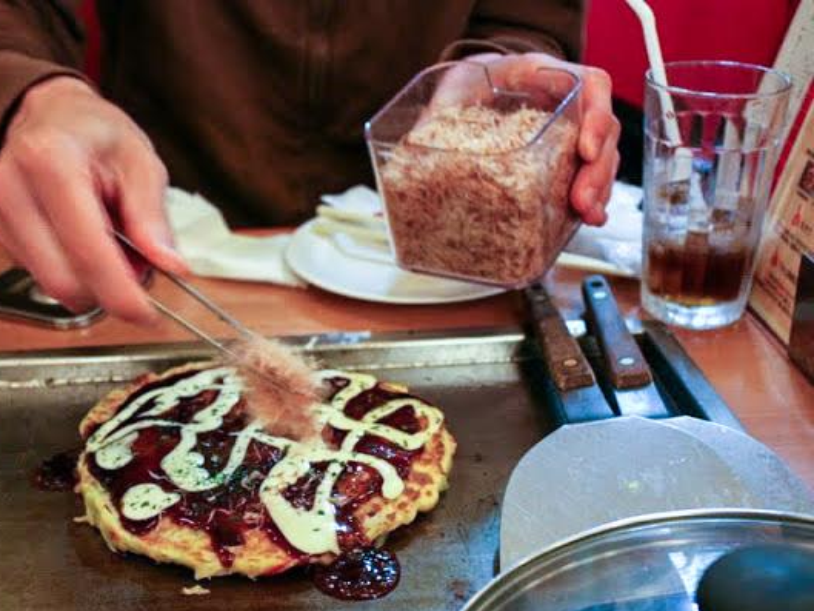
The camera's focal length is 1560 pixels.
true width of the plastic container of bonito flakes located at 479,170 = 11 cm
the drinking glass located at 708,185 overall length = 14 cm
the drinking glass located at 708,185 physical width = 7 cm
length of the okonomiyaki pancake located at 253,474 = 18 cm
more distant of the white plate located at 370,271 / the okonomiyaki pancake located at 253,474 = the white plate
